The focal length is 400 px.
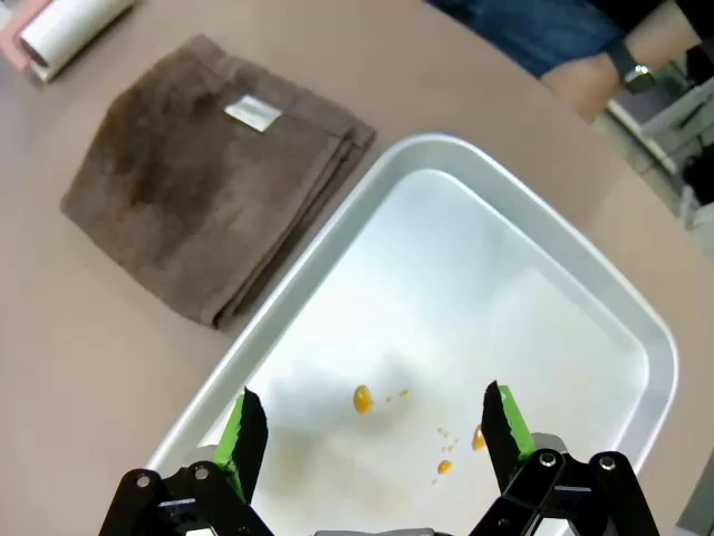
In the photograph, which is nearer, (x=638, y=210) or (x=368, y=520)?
(x=368, y=520)

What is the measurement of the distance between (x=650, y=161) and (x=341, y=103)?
5.124ft

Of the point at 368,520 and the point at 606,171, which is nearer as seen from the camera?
the point at 368,520

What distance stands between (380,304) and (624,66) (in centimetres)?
33.8

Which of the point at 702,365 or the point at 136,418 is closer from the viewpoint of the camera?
the point at 136,418

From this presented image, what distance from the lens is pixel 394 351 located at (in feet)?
0.82

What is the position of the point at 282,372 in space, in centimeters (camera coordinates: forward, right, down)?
(23.7, -4.5, 5.7)

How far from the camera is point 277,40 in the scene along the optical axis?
279 mm

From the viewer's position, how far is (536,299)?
269mm

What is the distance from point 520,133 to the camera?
0.961 feet

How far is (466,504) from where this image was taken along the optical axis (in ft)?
0.79

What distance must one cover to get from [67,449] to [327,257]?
0.23 m

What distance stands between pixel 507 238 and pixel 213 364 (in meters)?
0.21

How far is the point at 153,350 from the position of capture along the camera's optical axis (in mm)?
232

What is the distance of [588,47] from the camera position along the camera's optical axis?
1.095 ft

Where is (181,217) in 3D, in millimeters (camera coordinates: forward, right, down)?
(232, -108, -36)

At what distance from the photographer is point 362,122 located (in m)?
0.27
